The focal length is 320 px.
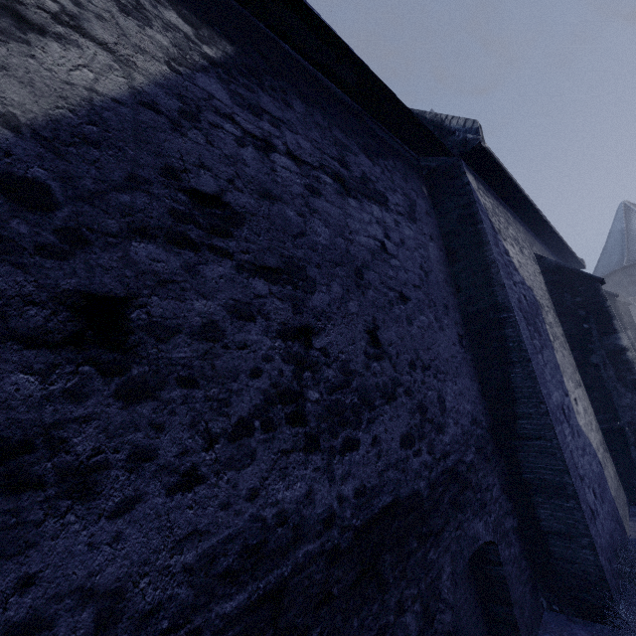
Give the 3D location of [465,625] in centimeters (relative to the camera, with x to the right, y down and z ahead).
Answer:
(167, 347, 359)

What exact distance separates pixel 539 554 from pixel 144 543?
18.0 ft

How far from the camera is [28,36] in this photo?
1.72 meters

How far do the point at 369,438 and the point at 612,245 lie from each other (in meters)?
26.9

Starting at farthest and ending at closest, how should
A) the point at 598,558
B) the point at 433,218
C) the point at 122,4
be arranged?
the point at 433,218 → the point at 598,558 → the point at 122,4

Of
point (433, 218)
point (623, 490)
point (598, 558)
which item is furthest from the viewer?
point (623, 490)

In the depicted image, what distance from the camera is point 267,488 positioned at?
6.23 ft

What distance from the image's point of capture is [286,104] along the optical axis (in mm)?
3332

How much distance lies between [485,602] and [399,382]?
321 cm

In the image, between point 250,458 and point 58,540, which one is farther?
point 250,458

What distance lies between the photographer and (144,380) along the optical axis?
1613 mm

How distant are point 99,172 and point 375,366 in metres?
2.51

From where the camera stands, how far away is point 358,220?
12.0 feet

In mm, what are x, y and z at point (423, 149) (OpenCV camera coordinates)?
(1871, -2977, 5621)

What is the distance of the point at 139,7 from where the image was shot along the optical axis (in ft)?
7.66

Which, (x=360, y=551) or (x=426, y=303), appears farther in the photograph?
(x=426, y=303)

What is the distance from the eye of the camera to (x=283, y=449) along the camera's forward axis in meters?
2.05

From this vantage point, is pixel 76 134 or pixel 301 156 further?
pixel 301 156

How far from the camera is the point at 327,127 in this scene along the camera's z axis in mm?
3812

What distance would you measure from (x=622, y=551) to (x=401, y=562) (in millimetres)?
4656

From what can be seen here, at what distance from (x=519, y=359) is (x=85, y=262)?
17.4 feet

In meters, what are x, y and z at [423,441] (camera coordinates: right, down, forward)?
(1.10, 1.28, 3.30)

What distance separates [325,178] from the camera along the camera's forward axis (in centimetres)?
343
